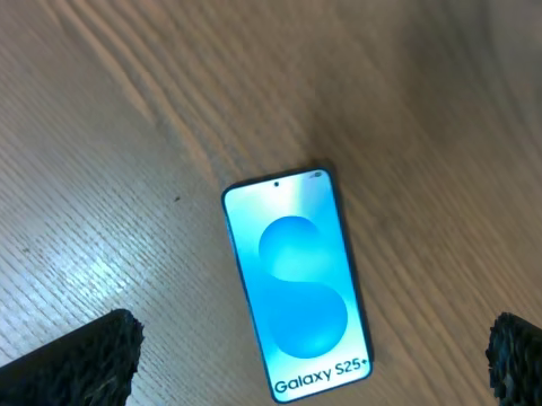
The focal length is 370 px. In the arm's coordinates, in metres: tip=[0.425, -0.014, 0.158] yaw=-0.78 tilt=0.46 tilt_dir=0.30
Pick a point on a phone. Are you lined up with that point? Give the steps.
Phone: pixel (286, 224)
Where the gripper would land: (262, 241)
Gap right in the image ≈ 0.016 m
Gap up in the image ≈ 0.011 m
Image right, in the arm's axes = (cos(yaw), sin(yaw)) = (cos(-0.78), sin(-0.78)) = (0.711, -0.703)
Image up, in the arm's axes = (-sin(yaw), cos(yaw)) = (0.703, 0.711)
Move = gap right × image right + gap up × image up = 0.016 × (0.711, -0.703) + 0.011 × (0.703, 0.711) = (0.019, -0.003) m
Goal = tip + move = (0.425, -0.014) + (0.019, -0.003) = (0.444, -0.017) m
Distance to move = √(0.019² + (-0.003)²) = 0.019 m
Lined up (within 0.02 m)? 0.019 < 0.02, so yes
